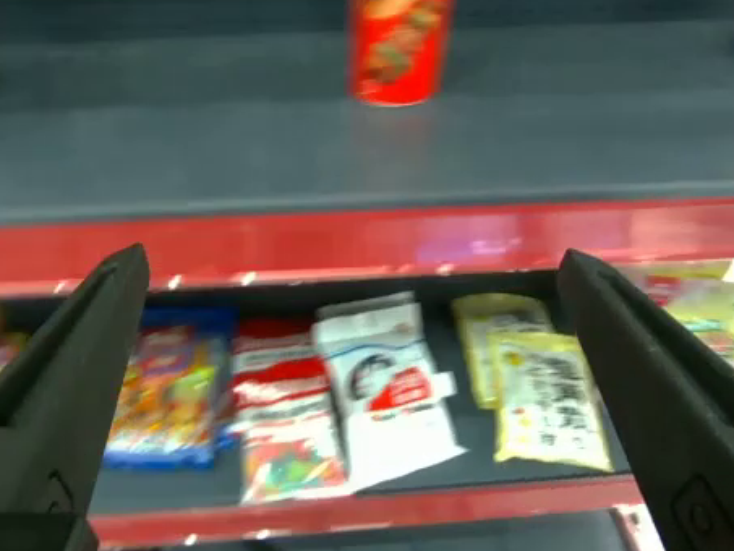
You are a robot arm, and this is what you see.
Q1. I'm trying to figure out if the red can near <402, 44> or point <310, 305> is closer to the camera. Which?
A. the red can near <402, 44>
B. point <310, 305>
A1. A

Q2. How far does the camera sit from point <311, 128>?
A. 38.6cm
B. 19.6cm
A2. A

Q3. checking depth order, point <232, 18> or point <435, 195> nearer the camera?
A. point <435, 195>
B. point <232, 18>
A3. A

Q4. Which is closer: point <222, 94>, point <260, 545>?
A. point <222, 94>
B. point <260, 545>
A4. A

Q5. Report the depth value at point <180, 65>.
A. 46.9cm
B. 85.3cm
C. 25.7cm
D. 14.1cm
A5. A

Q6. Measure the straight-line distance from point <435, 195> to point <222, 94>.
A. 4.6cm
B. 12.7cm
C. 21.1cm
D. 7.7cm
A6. C

